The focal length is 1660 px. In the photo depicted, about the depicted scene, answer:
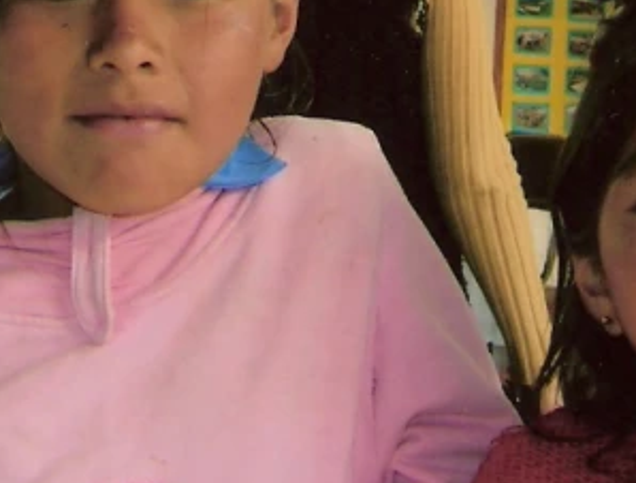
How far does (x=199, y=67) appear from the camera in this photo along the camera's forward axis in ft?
2.77

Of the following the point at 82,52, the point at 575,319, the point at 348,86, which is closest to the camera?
the point at 82,52

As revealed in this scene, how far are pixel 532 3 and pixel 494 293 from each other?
3990mm

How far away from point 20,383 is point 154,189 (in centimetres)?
12

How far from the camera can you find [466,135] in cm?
176

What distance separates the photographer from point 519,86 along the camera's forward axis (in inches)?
222

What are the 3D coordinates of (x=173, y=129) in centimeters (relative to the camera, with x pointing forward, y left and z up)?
(84, 7, 6)

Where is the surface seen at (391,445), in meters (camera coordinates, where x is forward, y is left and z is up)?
(0.93, -0.04, -0.11)

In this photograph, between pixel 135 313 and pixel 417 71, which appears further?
pixel 417 71

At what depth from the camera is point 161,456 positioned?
0.84 metres

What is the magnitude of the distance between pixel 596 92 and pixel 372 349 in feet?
0.64

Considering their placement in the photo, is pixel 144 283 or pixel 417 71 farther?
pixel 417 71

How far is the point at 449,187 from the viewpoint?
1.77 metres

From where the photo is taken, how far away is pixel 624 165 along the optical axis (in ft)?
2.92

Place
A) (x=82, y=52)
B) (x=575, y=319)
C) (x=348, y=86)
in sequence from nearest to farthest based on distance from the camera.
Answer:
(x=82, y=52), (x=575, y=319), (x=348, y=86)

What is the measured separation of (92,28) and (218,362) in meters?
0.18

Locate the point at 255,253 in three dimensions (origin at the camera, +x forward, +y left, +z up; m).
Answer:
(0.91, 0.03, -0.01)

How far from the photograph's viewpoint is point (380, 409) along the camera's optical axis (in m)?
0.92

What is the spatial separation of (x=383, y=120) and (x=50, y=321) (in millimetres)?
942

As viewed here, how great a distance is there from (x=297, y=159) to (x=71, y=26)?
0.18 m

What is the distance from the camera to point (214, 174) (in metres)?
0.91

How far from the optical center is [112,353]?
86cm

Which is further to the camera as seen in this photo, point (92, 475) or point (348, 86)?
point (348, 86)
